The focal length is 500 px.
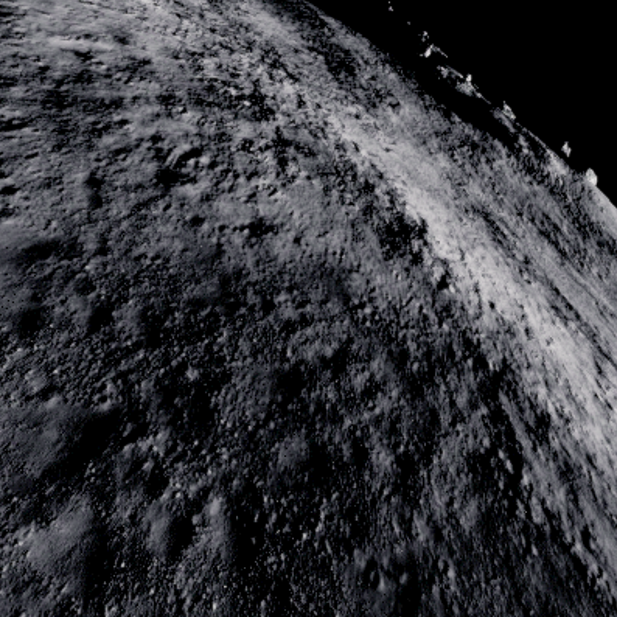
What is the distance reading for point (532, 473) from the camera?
1374 cm

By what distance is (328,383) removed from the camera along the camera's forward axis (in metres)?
11.8

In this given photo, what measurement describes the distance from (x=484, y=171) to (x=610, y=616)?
55.1 m

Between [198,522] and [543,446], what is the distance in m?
11.0

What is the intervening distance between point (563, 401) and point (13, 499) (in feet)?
57.6

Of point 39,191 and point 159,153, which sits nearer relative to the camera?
point 39,191

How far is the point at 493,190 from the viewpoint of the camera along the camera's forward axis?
181 feet

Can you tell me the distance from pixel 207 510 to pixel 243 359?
3.27 metres

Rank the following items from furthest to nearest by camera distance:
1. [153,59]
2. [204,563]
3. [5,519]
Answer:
[153,59], [204,563], [5,519]

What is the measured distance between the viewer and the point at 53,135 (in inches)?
491

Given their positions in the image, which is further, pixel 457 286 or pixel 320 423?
pixel 457 286

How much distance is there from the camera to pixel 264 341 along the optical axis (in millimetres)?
11650

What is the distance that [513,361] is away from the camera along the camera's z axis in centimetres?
1861

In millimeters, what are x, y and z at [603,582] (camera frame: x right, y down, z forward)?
(6683, 6026, 12108)

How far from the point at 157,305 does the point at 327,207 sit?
991 centimetres

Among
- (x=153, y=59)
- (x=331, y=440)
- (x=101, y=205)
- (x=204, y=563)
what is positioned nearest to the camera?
(x=204, y=563)

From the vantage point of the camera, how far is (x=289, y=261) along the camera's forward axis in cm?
1454

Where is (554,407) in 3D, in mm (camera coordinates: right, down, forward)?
(8484, 3282, 17615)

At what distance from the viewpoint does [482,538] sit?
36.1ft

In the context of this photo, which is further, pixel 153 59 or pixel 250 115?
pixel 250 115

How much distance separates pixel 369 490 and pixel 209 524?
3412 mm

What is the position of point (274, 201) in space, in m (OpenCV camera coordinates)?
(-1.14, -3.73, 16.63)

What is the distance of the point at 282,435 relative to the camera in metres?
10.1
